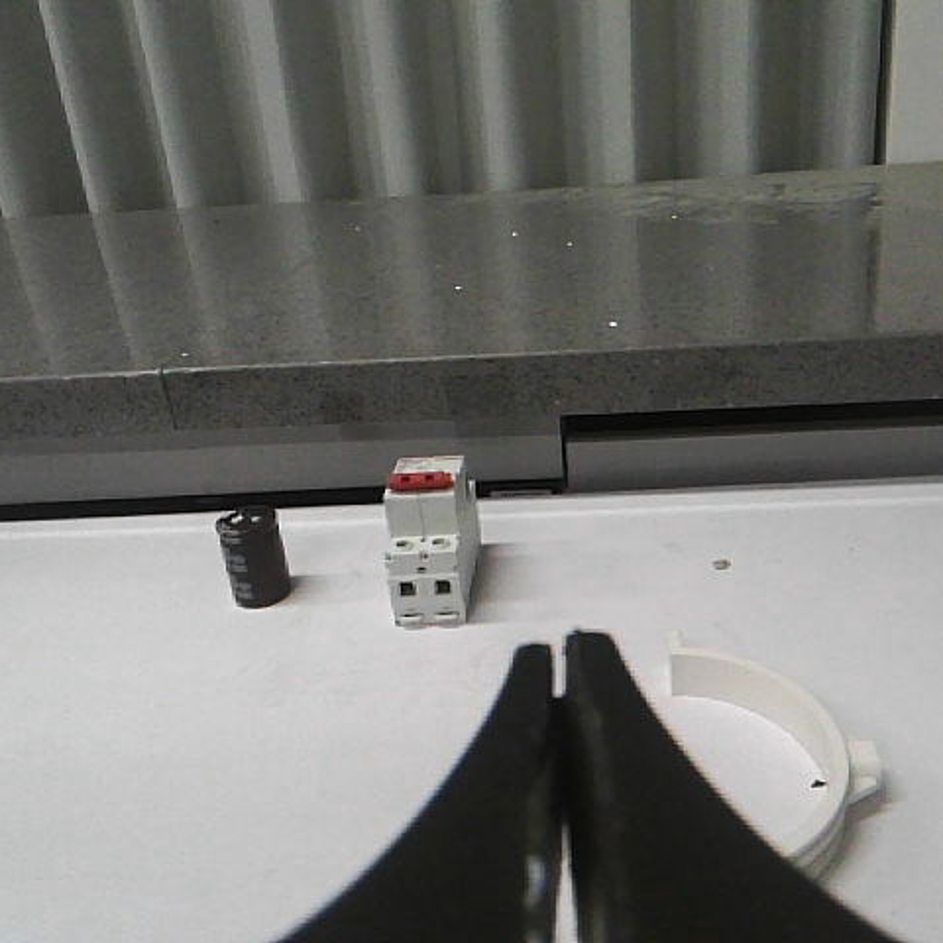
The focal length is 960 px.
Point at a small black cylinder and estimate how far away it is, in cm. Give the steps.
Pixel: (250, 535)
Opposite edges: (242, 507), (265, 605)
Size in pixels = sqrt((265 - 242)^2 + (605 - 507)^2) = 101 px
Real size ≈ 5.2 cm
Depth = focal length * real size / size in pixels = 960 * 5.2 / 101 = 49.4 cm
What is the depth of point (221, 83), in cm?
110.6
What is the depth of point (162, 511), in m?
0.618
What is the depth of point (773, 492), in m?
0.581
